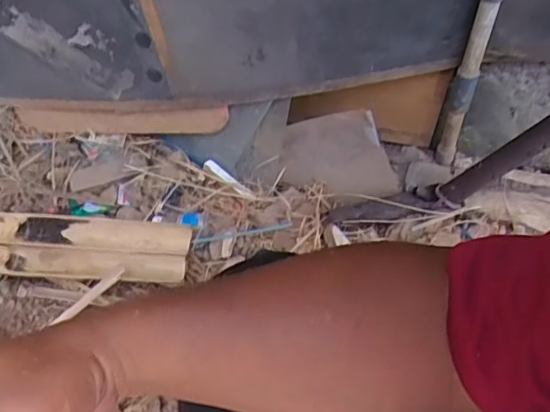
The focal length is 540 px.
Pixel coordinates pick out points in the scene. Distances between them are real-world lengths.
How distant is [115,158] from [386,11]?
0.553 meters

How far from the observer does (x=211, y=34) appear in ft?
2.700

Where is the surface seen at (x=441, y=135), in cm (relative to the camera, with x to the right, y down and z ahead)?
(31.7, -13.5, 102.9)

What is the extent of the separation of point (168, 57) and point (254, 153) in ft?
0.772

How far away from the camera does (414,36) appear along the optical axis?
858mm

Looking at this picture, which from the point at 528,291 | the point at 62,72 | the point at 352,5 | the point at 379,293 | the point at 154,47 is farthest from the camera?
the point at 62,72

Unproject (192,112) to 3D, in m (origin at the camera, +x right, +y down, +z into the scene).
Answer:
(-0.145, -0.165, 0.951)

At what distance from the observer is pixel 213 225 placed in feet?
3.112

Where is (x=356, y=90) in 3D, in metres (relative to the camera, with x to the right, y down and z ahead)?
(0.142, -0.201, 0.936)

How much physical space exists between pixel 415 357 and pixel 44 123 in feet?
3.171

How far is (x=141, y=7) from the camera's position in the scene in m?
0.816

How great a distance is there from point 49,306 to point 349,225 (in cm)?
51.1

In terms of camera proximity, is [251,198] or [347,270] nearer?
[347,270]

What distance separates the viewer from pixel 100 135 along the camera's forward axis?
1059 mm

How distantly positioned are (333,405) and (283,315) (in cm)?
6.2

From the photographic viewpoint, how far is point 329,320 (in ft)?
1.018

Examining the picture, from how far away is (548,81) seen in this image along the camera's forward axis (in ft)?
3.099

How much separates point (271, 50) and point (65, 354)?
0.659 metres

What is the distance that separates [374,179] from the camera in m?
1.022

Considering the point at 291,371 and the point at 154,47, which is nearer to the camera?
the point at 291,371

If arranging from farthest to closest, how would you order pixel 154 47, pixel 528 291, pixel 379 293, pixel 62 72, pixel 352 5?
pixel 62 72 > pixel 154 47 > pixel 352 5 > pixel 379 293 > pixel 528 291

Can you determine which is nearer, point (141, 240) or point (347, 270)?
point (347, 270)

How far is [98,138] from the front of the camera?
105.4cm
